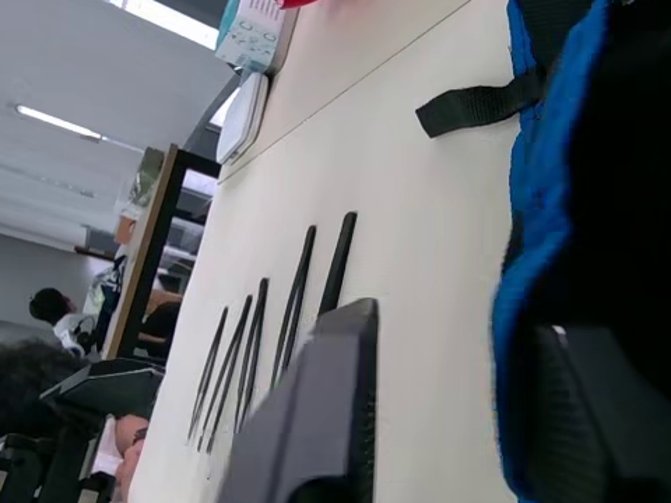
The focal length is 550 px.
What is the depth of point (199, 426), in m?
0.45
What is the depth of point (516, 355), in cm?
8.4
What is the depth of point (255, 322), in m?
0.39
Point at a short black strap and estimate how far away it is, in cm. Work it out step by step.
Pixel: (481, 105)
Opposite edges: (479, 87), (489, 123)
Apparent size = √((489 − 479)² + (123 − 87)²) = 37 px
Physical size ≈ 1.3 cm
Depth = focal length × physical size ÷ apparent size = 550 × 1.3 ÷ 37 = 19.3 cm
